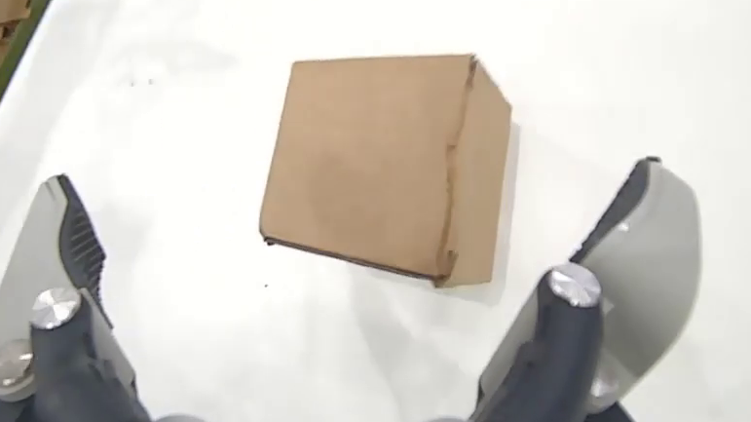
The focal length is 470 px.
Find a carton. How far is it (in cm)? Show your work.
Position in the image: (367, 157)
Opposite edges: (373, 267), (405, 56)
Span in the image = √((405 − 373)² + (267 − 56)²) = 213 px
Actual span ≈ 8.3 cm
Distance = focal length × actual span ÷ span in the image = 470 × 8.3 ÷ 213 = 18.3 cm
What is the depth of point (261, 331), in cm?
27.9
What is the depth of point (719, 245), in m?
0.182
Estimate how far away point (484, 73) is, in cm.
18.3
